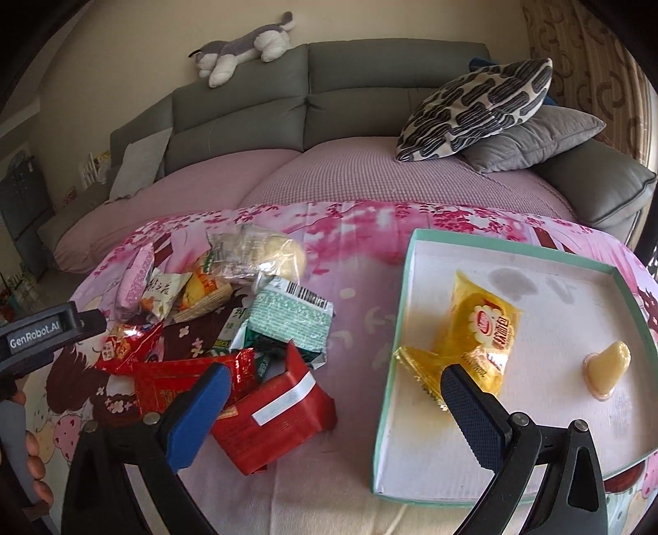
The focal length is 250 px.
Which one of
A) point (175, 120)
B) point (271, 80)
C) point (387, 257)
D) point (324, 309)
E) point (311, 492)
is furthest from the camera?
point (175, 120)

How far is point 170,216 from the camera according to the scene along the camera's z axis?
1.653ft

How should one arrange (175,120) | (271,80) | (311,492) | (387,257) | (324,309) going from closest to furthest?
(311,492)
(324,309)
(387,257)
(271,80)
(175,120)

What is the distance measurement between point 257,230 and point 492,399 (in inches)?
8.26

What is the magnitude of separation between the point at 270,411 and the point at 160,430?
0.236 feet

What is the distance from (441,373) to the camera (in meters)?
0.124

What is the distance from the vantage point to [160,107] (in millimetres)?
884

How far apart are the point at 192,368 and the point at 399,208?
1.018 ft

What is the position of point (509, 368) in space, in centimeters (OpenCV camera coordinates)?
(13.1, 5.7, 14.8)

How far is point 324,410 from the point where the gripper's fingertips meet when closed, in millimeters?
35

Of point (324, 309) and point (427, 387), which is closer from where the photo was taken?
point (427, 387)

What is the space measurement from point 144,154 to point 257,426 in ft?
4.655

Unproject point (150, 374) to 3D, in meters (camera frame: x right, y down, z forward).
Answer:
(-0.138, 0.063, 0.147)

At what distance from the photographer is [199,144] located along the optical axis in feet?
2.864

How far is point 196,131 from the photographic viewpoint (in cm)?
87.7

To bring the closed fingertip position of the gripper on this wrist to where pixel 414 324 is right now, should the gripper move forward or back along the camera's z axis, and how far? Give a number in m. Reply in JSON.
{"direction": "forward", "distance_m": 0.062}

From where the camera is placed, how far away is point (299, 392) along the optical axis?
12.7 centimetres

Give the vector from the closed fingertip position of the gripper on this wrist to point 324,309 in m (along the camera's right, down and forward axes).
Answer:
(-0.008, -0.023, 0.059)

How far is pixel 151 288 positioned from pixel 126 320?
54mm

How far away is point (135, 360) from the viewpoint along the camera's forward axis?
16.3cm

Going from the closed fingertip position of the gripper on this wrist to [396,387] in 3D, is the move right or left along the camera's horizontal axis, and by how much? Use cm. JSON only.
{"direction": "right", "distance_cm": 4.0}

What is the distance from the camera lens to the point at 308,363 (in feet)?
0.558

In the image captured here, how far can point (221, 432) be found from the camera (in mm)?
116

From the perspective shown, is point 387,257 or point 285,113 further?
point 285,113

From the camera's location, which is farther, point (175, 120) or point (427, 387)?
point (175, 120)

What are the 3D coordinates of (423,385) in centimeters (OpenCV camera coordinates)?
(5.0, 5.3, 12.8)
